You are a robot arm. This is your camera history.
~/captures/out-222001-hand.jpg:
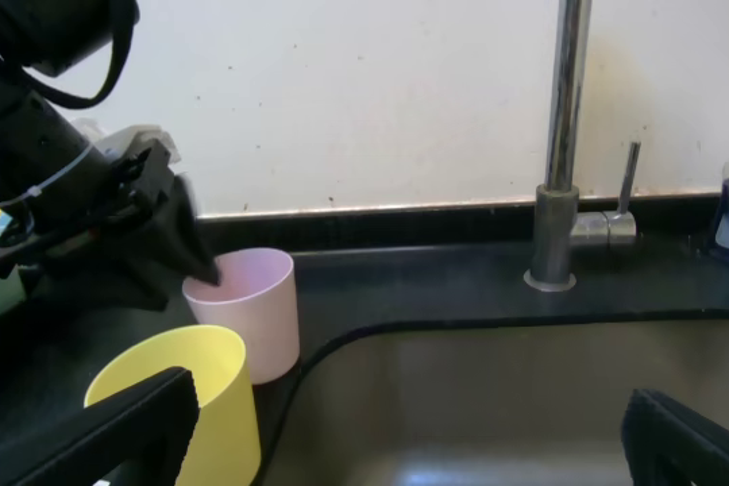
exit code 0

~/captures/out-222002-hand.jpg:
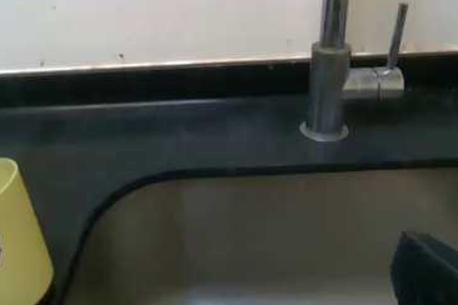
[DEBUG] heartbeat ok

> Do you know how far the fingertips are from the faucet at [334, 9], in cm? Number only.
31.0
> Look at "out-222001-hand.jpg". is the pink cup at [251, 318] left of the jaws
yes
